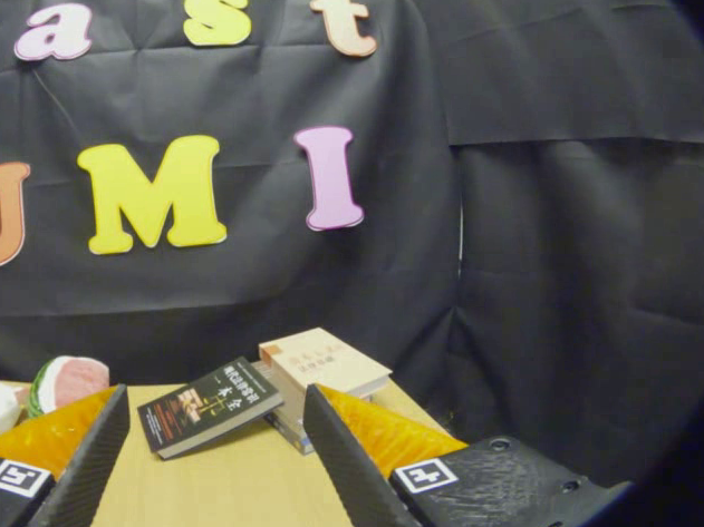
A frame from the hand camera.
I'm trying to figure out if the dark book at (208, 406) or the surface at (281, 305) is closer to the camera. Which? -> The dark book at (208, 406), by the look of it.
I'm trying to figure out if the surface at (138, 173) or the surface at (365, 384) is closer to the camera. Which? -> The surface at (365, 384), by the look of it.
I'm trying to figure out if the surface at (213, 77) or the surface at (443, 185) is closer to the camera. Which? -> The surface at (213, 77), by the look of it.
I'm trying to figure out if the surface at (228, 91) or the surface at (155, 489) is closer to the camera. Which? -> The surface at (155, 489), by the look of it.
